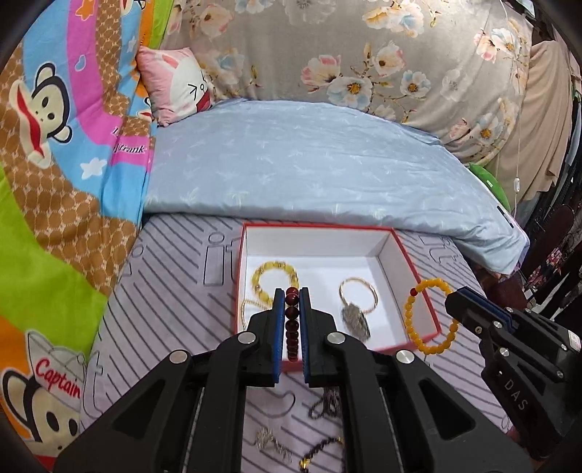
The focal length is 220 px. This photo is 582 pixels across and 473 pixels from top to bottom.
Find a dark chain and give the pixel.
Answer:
(323, 400)

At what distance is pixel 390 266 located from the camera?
0.331 m

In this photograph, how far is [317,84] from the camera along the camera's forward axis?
881 millimetres

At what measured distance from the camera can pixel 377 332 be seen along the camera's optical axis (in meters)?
0.266

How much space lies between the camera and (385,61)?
73.5cm

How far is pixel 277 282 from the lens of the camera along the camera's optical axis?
31.0cm

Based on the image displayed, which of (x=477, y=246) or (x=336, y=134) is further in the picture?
(x=336, y=134)

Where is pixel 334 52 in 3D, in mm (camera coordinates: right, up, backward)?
(195, 820, -736)

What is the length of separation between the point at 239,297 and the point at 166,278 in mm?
140

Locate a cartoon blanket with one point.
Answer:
(54,181)

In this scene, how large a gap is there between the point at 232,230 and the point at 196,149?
0.295 meters

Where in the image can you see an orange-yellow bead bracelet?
(429, 320)

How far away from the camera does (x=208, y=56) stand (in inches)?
28.72

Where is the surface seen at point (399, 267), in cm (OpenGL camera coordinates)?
(16.2, -4.7, -30.4)

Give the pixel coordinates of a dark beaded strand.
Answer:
(318,449)

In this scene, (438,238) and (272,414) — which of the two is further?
(438,238)

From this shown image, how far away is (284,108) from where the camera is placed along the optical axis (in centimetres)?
87.9

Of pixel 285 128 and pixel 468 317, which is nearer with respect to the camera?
pixel 468 317

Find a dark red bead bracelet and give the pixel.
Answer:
[291, 327]

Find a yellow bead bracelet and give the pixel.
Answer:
(275, 278)

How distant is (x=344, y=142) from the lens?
2.240 feet

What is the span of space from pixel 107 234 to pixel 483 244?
874mm

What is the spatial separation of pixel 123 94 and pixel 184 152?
322 mm
